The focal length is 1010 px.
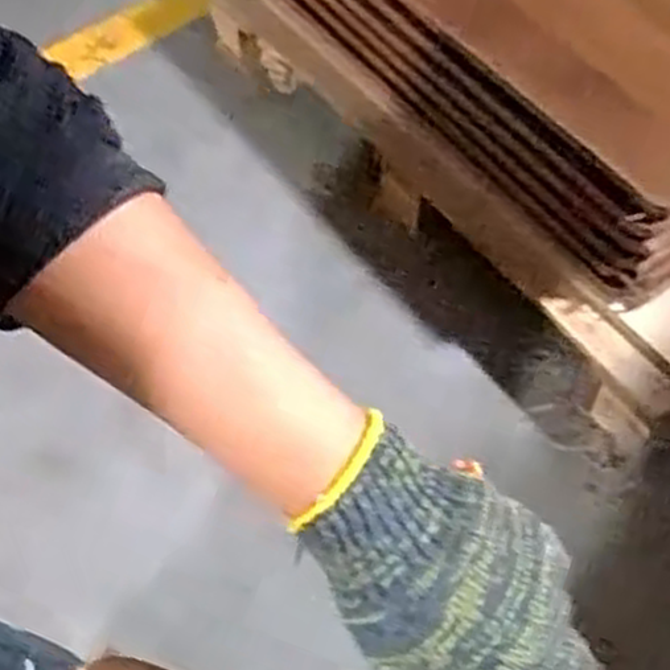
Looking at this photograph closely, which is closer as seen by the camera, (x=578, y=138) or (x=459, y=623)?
(x=459, y=623)

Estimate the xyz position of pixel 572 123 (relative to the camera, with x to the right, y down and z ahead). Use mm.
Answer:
(296, -262, 1286)

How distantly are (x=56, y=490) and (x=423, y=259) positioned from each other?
2.052 feet

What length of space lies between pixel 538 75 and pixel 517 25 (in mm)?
80

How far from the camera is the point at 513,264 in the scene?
1.407m

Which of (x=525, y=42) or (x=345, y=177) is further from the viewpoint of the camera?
(x=345, y=177)

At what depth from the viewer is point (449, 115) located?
56.50 inches

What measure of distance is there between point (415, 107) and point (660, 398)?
53.6cm

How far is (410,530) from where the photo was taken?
0.373 m

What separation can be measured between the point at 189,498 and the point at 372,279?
453mm

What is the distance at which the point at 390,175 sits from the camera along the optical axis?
1537 millimetres

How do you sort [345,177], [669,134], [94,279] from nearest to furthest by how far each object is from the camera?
[94,279], [669,134], [345,177]

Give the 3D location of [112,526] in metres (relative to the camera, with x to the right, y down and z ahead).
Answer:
(-0.304, 0.262, 1.370)

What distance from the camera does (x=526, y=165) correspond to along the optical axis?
1.349 meters

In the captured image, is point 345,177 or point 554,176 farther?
point 345,177

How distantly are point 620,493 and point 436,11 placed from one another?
2.261 ft

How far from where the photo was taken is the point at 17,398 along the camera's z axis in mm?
1424

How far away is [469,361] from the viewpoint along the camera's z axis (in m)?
1.476

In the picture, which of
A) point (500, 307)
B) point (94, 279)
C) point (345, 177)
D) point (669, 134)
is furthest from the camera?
point (345, 177)

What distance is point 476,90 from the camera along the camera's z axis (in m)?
1.372

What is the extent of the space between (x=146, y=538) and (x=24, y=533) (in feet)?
0.556

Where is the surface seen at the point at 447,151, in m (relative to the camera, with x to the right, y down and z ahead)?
(0.159, -0.259, 1.460)

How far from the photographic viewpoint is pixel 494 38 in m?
1.343
